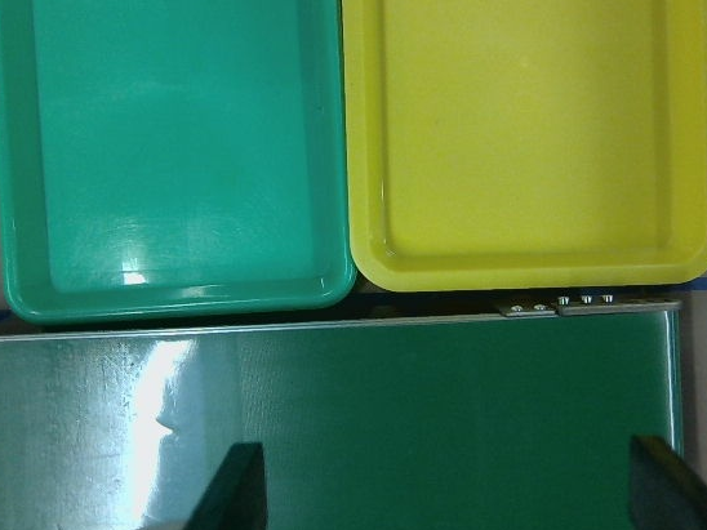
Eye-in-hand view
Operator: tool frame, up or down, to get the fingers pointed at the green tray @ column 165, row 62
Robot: up
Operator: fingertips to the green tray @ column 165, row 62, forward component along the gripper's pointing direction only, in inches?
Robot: 12.0
